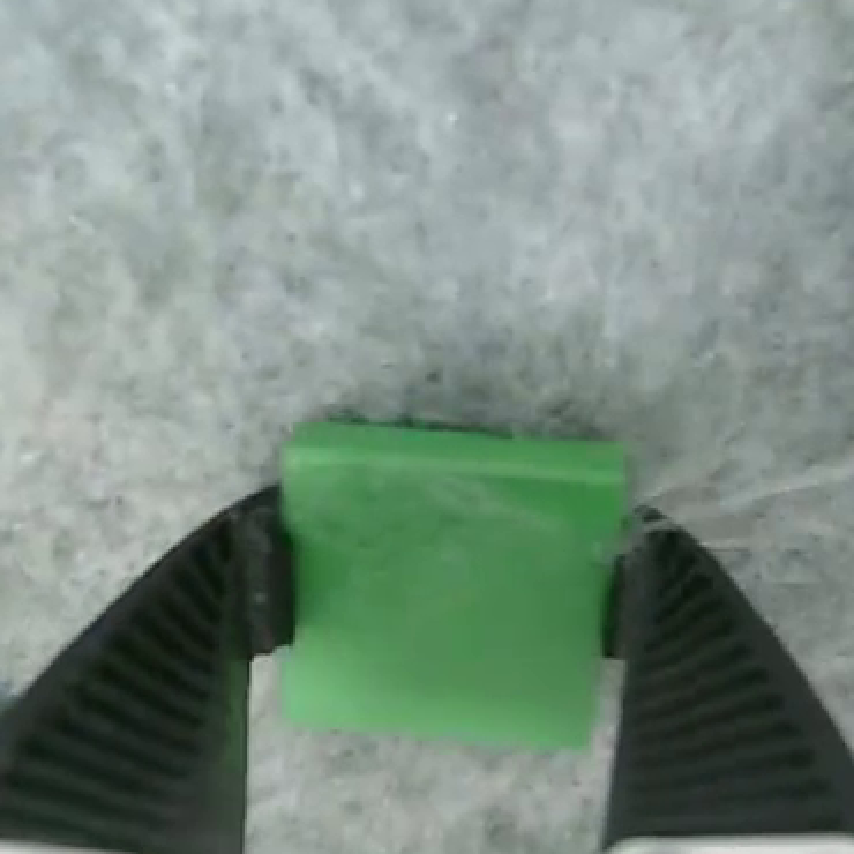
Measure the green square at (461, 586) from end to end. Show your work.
Real size ~ 3.2 cm
Opposite edges: (295, 573), (611, 599)
Size in pixels = sqrt((611 - 295)**2 + (599 - 573)**2) = 317 px
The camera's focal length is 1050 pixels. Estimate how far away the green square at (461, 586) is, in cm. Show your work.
Depth = focal length * real size / size in pixels = 1050 * 3.2 / 317 = 10.6 cm
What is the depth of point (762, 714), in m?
0.089
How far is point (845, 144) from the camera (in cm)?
10.4
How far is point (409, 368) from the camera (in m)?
0.110
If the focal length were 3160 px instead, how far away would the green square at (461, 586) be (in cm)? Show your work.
Depth = focal length * real size / size in pixels = 3160 * 3.2 / 317 = 31.9 cm
